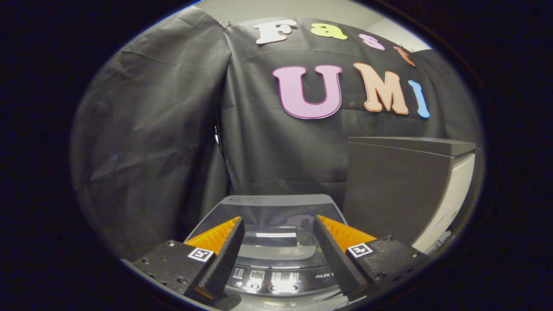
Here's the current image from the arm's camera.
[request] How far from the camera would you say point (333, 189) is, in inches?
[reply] It's roughly 22.4 in from the lens.
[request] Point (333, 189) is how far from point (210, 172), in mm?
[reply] Straight line: 499 mm.
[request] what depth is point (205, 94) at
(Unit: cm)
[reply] Around 39.8 cm.
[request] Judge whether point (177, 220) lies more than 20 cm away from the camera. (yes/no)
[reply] Yes.
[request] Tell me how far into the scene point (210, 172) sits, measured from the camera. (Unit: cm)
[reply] Approximately 46.6 cm.
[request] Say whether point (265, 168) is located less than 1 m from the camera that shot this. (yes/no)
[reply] Yes.
